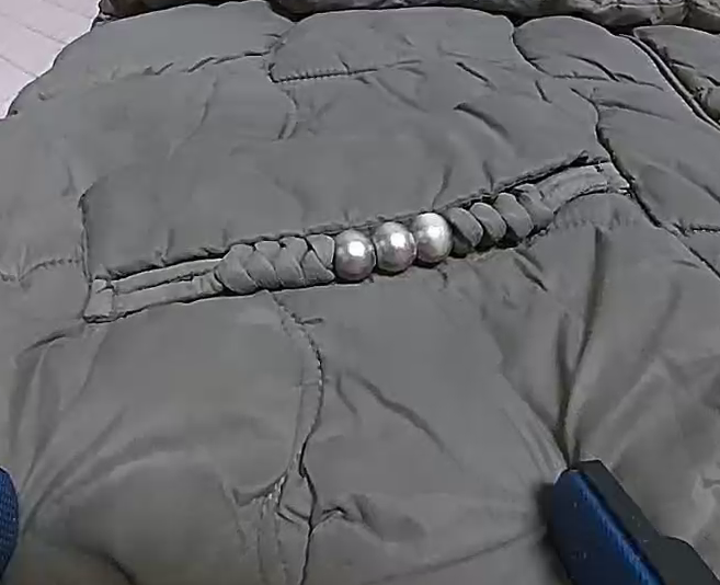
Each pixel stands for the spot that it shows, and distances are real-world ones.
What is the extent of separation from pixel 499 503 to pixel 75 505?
0.232 feet

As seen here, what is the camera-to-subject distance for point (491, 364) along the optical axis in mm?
128

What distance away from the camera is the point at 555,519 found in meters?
0.100

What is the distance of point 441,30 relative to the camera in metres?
0.251

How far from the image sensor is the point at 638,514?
0.090 m

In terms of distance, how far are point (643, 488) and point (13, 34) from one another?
0.429 m

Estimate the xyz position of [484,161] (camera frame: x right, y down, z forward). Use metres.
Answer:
(0.033, -0.034, 0.171)

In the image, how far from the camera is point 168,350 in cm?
13.2

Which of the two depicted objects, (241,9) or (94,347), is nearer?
(94,347)

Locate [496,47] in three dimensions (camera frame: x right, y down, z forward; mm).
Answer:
(54, -93, 245)

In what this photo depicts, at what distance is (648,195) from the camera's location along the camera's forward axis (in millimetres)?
159

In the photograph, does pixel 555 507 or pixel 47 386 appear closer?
pixel 555 507

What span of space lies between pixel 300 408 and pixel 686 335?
7.8 cm

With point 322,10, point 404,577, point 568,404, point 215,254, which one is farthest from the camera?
point 322,10

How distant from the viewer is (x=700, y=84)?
0.230 metres

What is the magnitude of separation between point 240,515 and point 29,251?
0.094 meters

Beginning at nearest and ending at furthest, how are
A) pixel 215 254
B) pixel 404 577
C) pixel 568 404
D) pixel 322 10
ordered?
pixel 404 577 → pixel 568 404 → pixel 215 254 → pixel 322 10

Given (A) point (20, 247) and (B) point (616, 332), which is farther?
(A) point (20, 247)

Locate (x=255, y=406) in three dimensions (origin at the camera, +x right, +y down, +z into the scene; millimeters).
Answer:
(-19, 21, 121)

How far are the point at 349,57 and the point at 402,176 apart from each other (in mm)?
82

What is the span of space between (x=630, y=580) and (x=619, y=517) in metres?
0.011

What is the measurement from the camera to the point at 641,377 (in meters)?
0.120

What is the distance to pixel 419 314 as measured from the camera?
140mm
